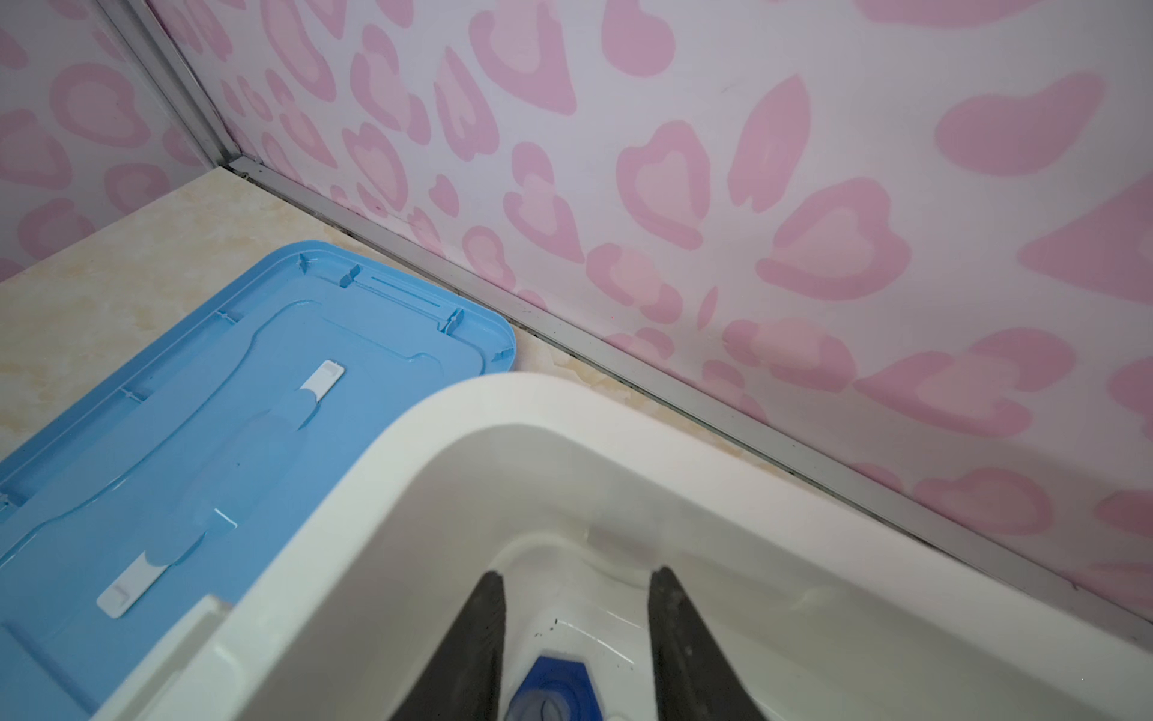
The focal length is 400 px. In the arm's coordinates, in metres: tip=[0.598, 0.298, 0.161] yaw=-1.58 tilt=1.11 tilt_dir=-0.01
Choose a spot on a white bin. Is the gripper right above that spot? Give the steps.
White bin: at (436, 424)
Where the gripper would land: (571, 640)
Offset right in the picture ≈ -0.028 m
Offset up in the picture ≈ 0.027 m
Picture right, in the arm's axes = (cos(yaw), sin(yaw)) = (cos(-1.58), sin(-1.58)) = (-0.009, -1.000)
Picture up, in the arm's axes = (-sin(yaw), cos(yaw)) = (1.000, -0.009)
Move = offset right × picture right + offset up × picture up = -0.028 × (-0.009, -1.000) + 0.027 × (1.000, -0.009) = (0.027, 0.028) m
Goal = tip + move = (0.598, 0.298) + (0.027, 0.028) = (0.625, 0.326) m
Length of the move = √(0.027² + 0.028²) = 0.039 m
Lined up (within 0.02 m)? 0.039 ≥ 0.02, so no
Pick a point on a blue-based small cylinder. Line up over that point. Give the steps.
Blue-based small cylinder: at (554, 693)
Where the gripper would land: (571, 640)
Offset right in the picture ≈ -0.008 m
Offset up in the picture ≈ -0.020 m
Picture right, in the arm's axes = (cos(yaw), sin(yaw)) = (cos(-1.58), sin(-1.58)) = (-0.009, -1.000)
Picture up, in the arm's axes = (-sin(yaw), cos(yaw)) = (1.000, -0.009)
Move = offset right × picture right + offset up × picture up = -0.008 × (-0.009, -1.000) + (-0.020) × (1.000, -0.009) = (-0.020, 0.008) m
Goal = tip + move = (0.598, 0.298) + (-0.020, 0.008) = (0.578, 0.306) m
Length of the move = √((-0.020)² + 0.008²) = 0.022 m
Lined up already (within 0.02 m)? 0.022 ≥ 0.02, so no
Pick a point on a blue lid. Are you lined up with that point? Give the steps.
Blue lid: at (218, 375)
Where the gripper would land: (571, 640)
Offset right in the picture ≈ -0.254 m
Offset up in the picture ≈ 0.155 m
Picture right, in the arm's axes = (cos(yaw), sin(yaw)) = (cos(-1.58), sin(-1.58)) = (-0.009, -1.000)
Picture up, in the arm's axes = (-sin(yaw), cos(yaw)) = (1.000, -0.009)
Move = offset right × picture right + offset up × picture up = -0.254 × (-0.009, -1.000) + 0.155 × (1.000, -0.009) = (0.157, 0.253) m
Goal = tip + move = (0.598, 0.298) + (0.157, 0.253) = (0.755, 0.551) m
Length of the move = √(0.157² + 0.253²) = 0.298 m
Lined up (within 0.02 m)? 0.298 ≥ 0.02, so no
